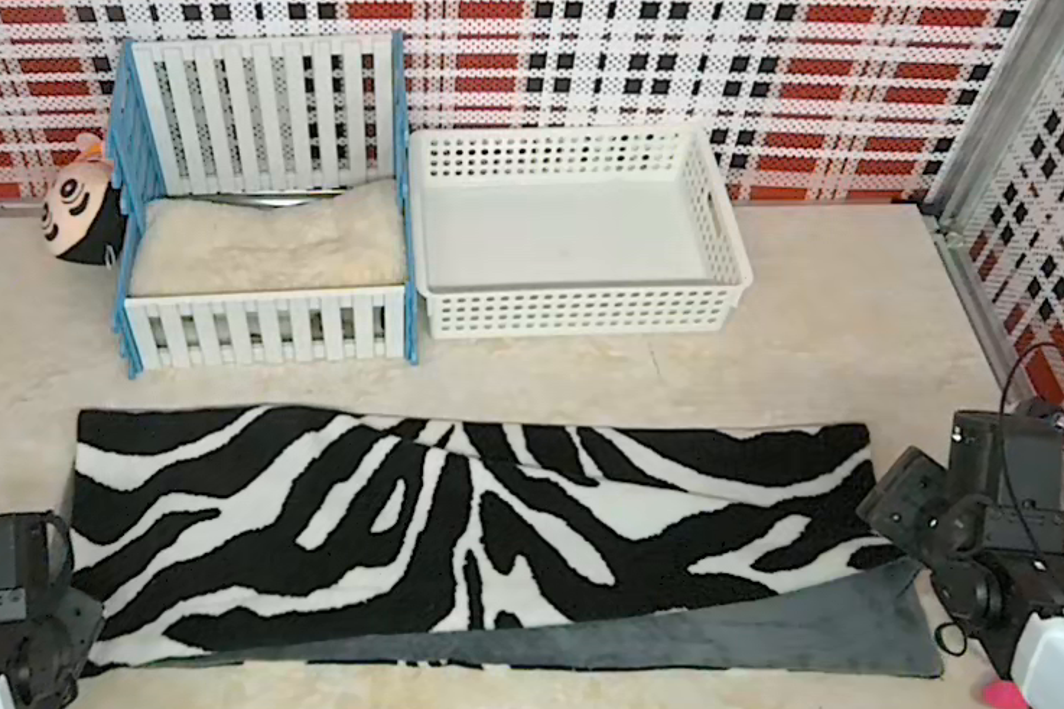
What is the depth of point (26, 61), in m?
1.149
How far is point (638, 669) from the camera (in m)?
0.877
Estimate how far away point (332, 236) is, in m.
1.122
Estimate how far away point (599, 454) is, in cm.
100.6
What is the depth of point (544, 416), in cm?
106.0
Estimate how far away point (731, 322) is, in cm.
110.2
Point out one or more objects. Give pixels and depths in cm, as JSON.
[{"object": "panda plush toy", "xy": [81, 215], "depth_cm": 111.5}]
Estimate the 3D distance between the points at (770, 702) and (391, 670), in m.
0.315
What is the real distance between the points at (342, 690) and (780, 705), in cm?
36.3
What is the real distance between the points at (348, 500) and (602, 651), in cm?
25.6
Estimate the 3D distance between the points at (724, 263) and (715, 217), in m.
0.057
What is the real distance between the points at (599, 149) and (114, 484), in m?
0.651
